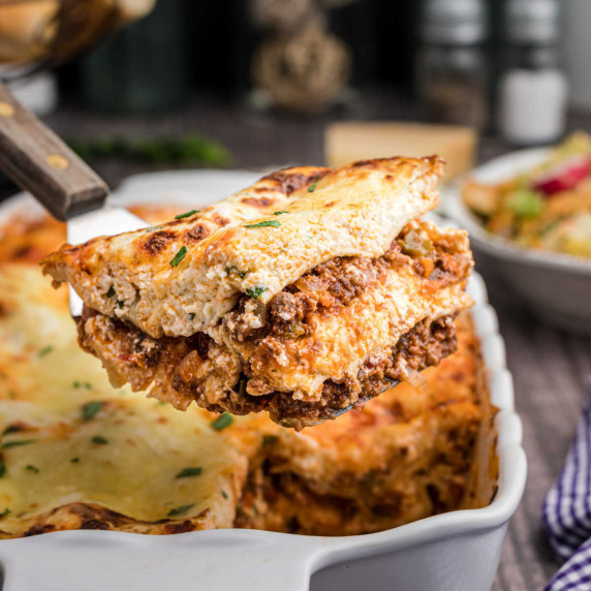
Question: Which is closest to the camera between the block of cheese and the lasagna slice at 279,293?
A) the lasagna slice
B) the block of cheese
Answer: A) the lasagna slice

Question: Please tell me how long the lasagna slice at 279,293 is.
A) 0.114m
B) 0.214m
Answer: A) 0.114m

